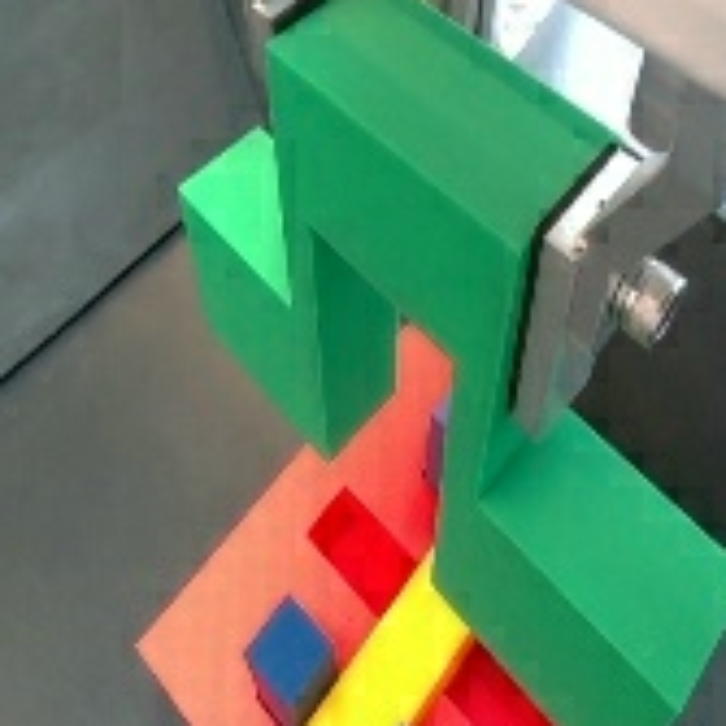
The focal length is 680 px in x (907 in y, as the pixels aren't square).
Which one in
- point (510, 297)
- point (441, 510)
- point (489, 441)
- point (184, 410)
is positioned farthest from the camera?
point (184, 410)

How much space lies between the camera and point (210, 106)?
0.59 metres

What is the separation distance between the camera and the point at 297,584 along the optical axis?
378mm

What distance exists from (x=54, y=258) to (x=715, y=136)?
52.1 centimetres

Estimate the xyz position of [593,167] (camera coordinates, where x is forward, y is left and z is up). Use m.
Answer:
(0.117, -0.040, 0.025)

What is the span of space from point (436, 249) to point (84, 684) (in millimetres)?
376

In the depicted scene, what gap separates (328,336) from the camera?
176 millimetres

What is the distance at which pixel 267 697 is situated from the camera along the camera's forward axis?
1.050ft

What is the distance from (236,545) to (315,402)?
0.22m

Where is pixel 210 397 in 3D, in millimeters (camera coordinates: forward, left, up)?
(500, 111, -20)

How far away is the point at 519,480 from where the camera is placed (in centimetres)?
15.1

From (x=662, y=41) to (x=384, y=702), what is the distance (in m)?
0.29

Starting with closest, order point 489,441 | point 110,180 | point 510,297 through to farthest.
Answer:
point 510,297, point 489,441, point 110,180

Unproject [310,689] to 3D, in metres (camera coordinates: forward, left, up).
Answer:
(0.308, 0.024, -0.113)

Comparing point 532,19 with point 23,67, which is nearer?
point 23,67

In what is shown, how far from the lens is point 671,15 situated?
7.0 centimetres

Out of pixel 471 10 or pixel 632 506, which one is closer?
pixel 632 506

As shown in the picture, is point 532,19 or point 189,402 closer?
point 189,402

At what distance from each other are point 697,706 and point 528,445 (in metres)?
0.32

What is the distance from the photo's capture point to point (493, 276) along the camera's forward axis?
11.2 cm

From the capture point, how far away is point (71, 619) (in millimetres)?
426

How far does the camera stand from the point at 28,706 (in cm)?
40.2
